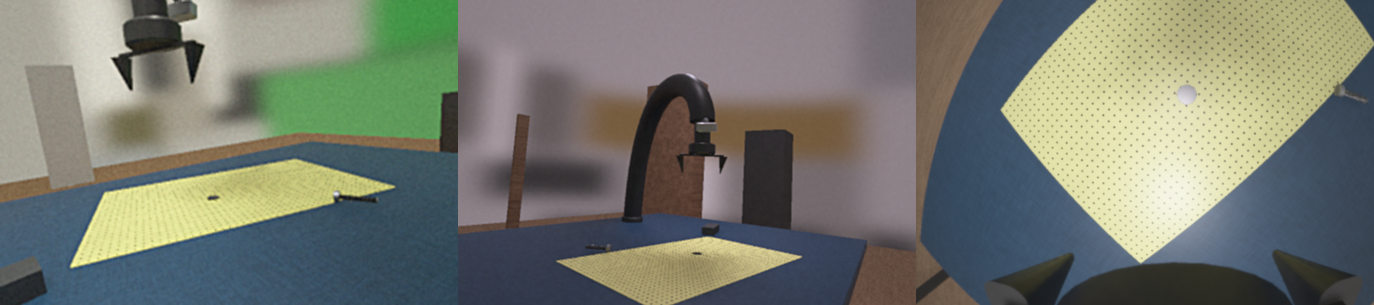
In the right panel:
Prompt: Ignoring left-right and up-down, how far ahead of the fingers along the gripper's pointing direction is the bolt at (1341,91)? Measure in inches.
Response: 7.2 inches.

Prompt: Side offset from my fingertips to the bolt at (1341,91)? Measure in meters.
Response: 0.236 meters to the right.

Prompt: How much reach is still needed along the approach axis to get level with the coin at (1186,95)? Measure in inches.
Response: 8.1 inches.

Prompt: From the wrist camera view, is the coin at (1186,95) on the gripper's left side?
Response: No.

